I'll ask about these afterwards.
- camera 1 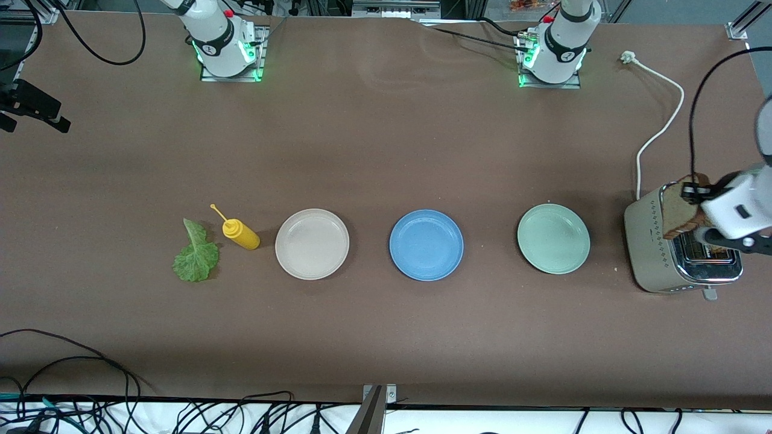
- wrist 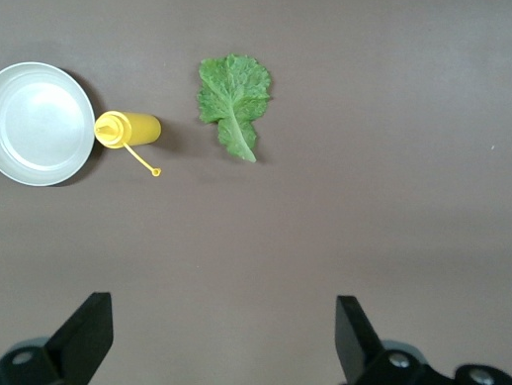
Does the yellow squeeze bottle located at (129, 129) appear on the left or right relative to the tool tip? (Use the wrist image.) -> Left
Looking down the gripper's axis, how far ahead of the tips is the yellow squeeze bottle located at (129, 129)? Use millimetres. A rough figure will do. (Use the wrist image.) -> ~337 mm
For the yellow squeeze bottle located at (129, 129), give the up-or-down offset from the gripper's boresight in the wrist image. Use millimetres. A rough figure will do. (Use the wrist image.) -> Up by 67 mm
